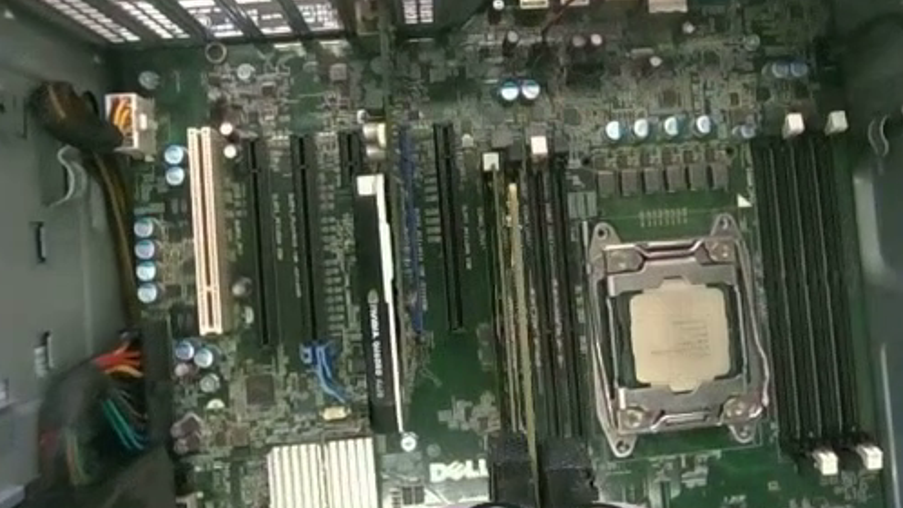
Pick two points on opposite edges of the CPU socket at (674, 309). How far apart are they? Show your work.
Physical size: about 8.3 cm
Endpoints: (668, 241), (685, 429)
Size in the image = sqrt((685 - 668)^2 + (429 - 241)^2) = 189 px
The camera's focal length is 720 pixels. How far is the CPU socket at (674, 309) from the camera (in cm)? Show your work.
Distance = focal length * physical size / size in the image = 720 * 8.3 / 189 = 31.6 cm
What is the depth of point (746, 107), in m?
0.33
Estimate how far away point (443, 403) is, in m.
0.31
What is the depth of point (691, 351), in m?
0.31
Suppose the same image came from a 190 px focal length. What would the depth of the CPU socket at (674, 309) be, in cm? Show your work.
Distance = focal length * physical size / size in the image = 190 * 8.3 / 189 = 8.3 cm
